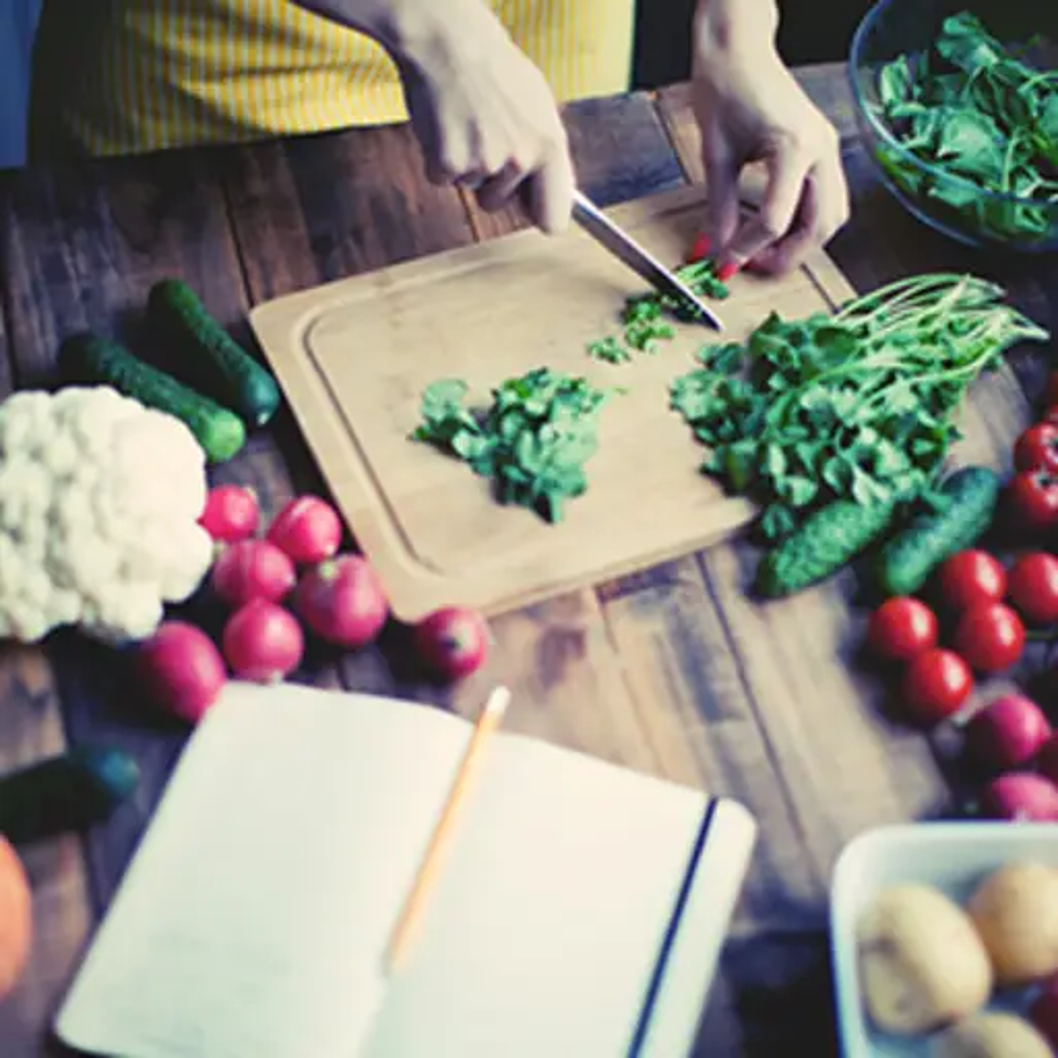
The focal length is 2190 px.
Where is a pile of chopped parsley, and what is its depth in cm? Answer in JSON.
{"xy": [519, 434], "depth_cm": 135.4}
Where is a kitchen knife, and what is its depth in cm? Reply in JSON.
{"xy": [637, 257], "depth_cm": 143.0}
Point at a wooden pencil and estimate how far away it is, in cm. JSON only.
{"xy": [445, 829], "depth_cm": 118.7}
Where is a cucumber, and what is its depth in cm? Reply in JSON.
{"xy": [153, 391], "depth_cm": 135.2}
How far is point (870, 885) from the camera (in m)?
1.149
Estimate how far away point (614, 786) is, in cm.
121.3
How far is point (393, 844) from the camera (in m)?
1.183
